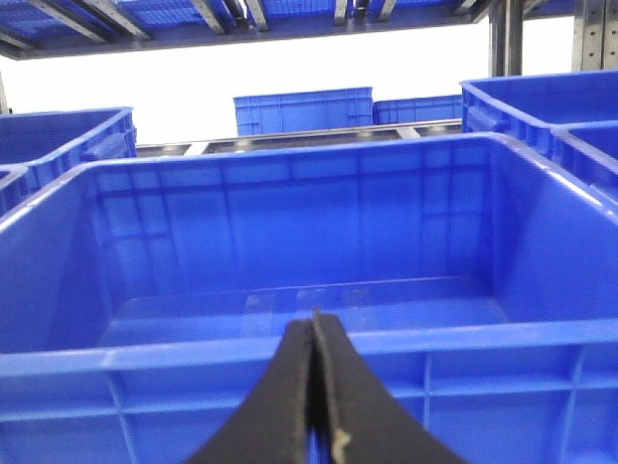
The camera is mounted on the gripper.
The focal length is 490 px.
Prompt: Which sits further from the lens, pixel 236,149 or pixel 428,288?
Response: pixel 236,149

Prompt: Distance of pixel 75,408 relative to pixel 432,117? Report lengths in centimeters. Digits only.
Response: 186.1

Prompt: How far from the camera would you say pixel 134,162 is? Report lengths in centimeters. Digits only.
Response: 50.1

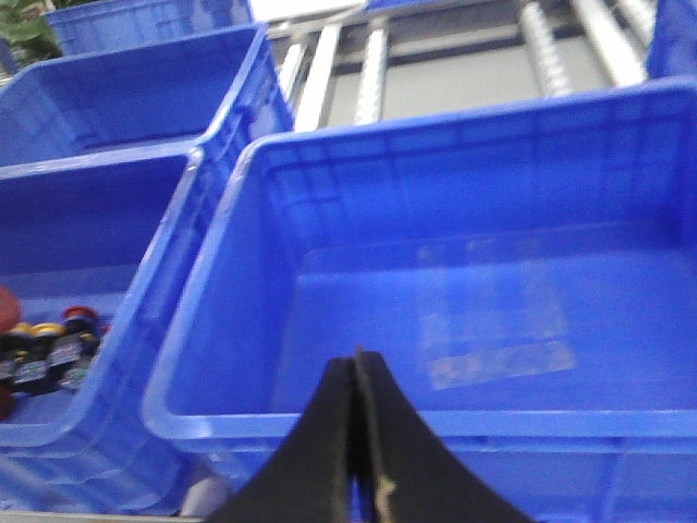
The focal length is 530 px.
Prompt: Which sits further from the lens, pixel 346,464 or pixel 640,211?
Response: pixel 640,211

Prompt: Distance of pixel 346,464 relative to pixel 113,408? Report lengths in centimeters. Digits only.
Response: 35.9

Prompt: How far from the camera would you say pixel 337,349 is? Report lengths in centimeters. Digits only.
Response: 54.7

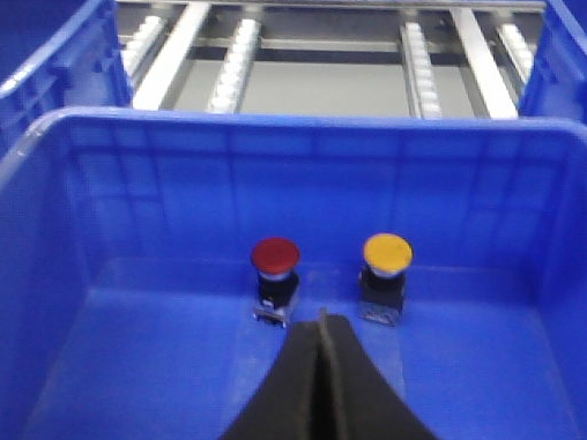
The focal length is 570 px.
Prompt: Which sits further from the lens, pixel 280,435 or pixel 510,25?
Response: pixel 510,25

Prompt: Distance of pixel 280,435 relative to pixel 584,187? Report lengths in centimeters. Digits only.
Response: 41.1

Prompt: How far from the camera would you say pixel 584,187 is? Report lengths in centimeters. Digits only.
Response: 41.9

